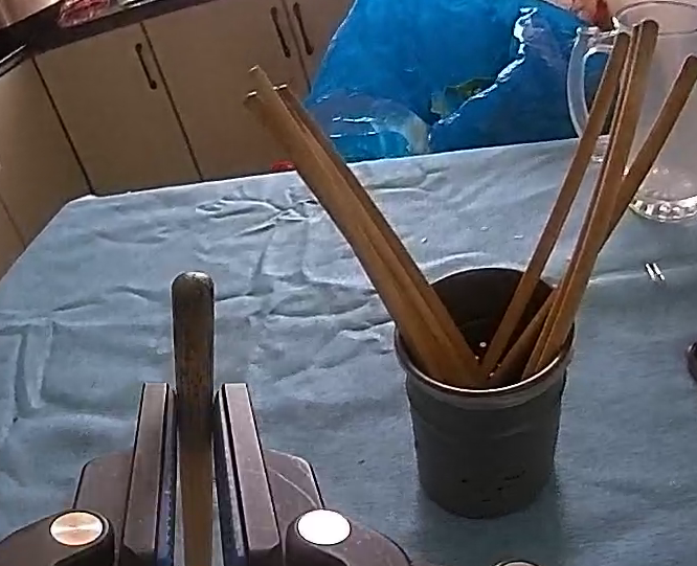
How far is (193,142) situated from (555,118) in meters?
1.23

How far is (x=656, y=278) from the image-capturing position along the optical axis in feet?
1.38

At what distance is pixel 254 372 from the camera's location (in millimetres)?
431

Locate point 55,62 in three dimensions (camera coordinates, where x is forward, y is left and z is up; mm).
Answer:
(1551, 782, 608)

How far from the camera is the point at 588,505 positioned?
0.31 m

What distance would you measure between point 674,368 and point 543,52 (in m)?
0.42

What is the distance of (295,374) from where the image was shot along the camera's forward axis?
42.6 cm

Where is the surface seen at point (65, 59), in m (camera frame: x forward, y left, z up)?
(1.544, 0.749, 0.612)

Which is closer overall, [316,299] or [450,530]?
[450,530]

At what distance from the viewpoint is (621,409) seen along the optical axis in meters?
0.35

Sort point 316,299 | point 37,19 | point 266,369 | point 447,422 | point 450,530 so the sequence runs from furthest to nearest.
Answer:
point 37,19
point 316,299
point 266,369
point 450,530
point 447,422

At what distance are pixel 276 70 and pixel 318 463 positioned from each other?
133.7 cm

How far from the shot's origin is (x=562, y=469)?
327 millimetres

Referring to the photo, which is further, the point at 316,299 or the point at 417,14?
the point at 417,14

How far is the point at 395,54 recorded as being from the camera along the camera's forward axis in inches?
32.27

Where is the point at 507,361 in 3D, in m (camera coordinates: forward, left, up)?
(0.304, -0.078, -0.038)

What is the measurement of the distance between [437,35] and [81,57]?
1.14m

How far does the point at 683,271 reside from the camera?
42.1cm

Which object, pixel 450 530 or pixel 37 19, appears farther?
pixel 37 19

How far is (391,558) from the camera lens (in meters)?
0.08

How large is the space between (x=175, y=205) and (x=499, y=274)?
427mm

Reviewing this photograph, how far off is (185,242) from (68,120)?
4.337ft

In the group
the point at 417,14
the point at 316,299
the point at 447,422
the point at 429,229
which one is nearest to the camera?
the point at 447,422
